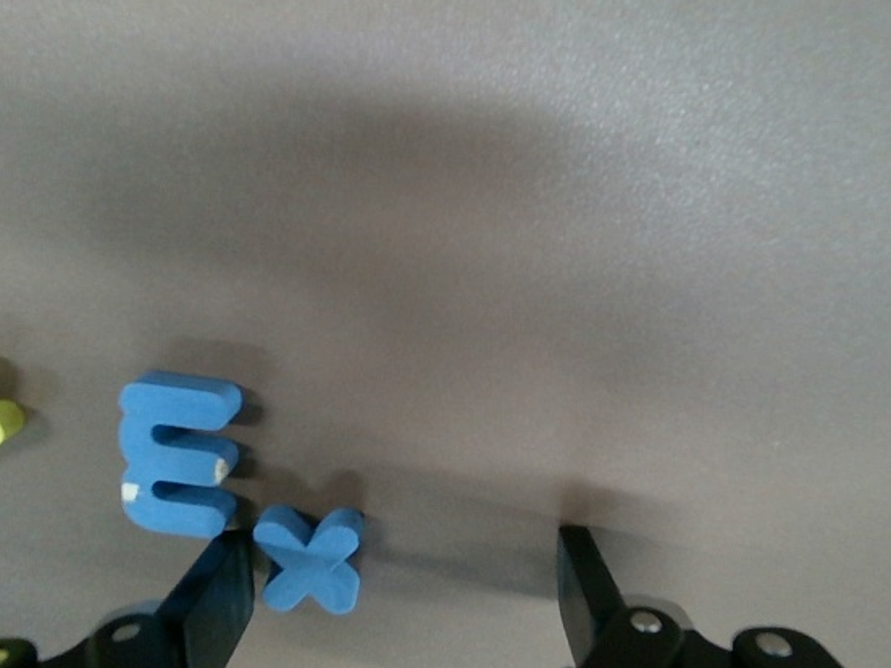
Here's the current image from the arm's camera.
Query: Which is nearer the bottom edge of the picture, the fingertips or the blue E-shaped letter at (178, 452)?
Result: The fingertips.
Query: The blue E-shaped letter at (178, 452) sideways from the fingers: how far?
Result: 48 millimetres left.
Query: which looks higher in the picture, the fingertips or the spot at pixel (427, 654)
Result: The fingertips.
